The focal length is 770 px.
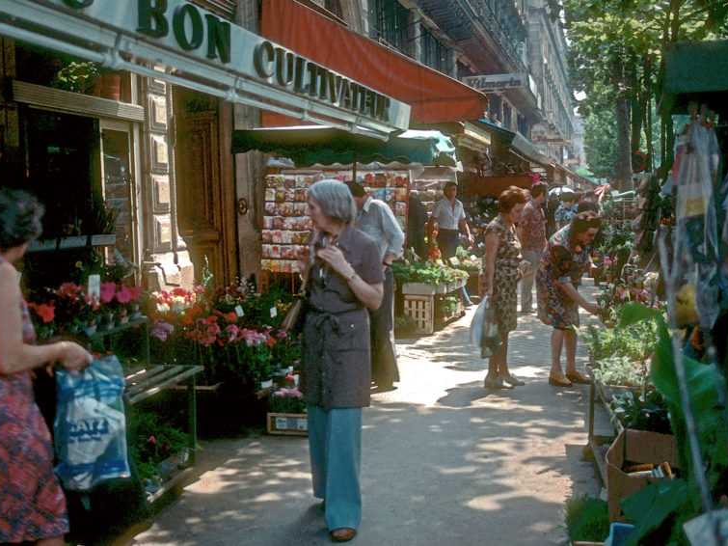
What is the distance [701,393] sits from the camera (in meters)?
2.29

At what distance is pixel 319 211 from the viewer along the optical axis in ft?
13.5

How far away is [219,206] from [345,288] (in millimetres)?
6217

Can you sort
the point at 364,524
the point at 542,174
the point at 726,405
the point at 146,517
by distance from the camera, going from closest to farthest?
the point at 726,405 → the point at 146,517 → the point at 364,524 → the point at 542,174

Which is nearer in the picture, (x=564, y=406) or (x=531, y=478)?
(x=531, y=478)

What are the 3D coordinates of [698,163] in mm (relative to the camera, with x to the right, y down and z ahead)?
(1316, -431, 3044)

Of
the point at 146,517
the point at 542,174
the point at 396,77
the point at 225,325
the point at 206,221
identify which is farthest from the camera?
the point at 542,174

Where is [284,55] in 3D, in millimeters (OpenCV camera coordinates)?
(-493, -1356, 4819)

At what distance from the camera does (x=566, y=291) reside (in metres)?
7.03

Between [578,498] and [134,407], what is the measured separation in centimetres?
270

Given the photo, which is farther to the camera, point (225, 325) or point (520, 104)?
point (520, 104)

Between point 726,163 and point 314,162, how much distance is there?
16.2ft

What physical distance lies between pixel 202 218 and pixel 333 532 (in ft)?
21.7

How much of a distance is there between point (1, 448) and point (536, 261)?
380 inches

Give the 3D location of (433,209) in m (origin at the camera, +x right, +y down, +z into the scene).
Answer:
(1.20, -1.09, 13.33)

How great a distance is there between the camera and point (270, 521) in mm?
4343

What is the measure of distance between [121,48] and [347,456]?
2293 millimetres

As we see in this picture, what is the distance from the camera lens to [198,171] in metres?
9.89

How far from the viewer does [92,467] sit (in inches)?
123

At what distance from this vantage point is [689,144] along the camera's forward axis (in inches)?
126

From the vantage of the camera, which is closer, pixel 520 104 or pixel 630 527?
pixel 630 527

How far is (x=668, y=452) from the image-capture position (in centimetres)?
384

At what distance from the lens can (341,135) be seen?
749 centimetres
